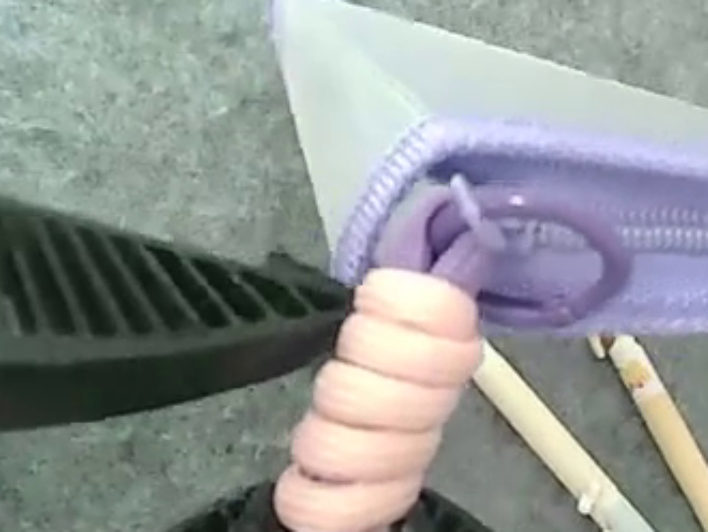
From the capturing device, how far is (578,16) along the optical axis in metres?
0.356

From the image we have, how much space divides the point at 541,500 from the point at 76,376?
0.767ft

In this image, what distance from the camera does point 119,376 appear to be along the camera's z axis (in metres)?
0.095

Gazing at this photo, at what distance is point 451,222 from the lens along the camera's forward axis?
11.1 cm

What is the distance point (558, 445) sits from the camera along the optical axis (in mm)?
299

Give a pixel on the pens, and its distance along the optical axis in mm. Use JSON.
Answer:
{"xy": [618, 518], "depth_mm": 294}

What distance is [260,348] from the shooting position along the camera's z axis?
0.340 feet

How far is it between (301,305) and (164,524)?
19.9 centimetres

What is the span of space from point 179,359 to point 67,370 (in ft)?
0.035

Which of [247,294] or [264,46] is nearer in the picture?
[247,294]

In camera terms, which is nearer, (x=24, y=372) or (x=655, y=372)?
(x=24, y=372)

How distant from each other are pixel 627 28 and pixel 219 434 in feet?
0.676

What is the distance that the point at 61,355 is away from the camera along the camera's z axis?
9.3cm

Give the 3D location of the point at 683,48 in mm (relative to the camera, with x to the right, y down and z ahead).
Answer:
(120, -79, 358)

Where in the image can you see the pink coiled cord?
[357,397]

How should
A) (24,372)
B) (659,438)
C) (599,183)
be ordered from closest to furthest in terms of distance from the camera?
(24,372) < (599,183) < (659,438)

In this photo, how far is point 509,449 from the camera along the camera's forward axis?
1.000 ft

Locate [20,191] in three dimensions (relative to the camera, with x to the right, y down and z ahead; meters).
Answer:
(-0.104, -0.023, 0.311)

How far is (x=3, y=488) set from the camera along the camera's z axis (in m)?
0.284
